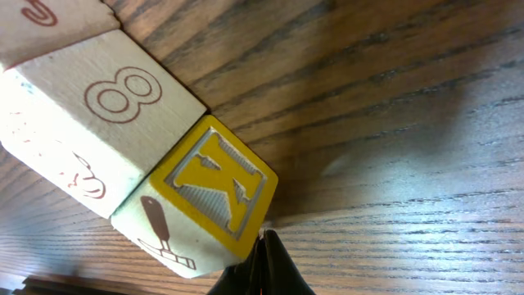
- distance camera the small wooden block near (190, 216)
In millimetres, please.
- Estimated at 58 millimeters.
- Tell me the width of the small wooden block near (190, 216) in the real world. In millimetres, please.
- Around 39 millimeters, I'd say.
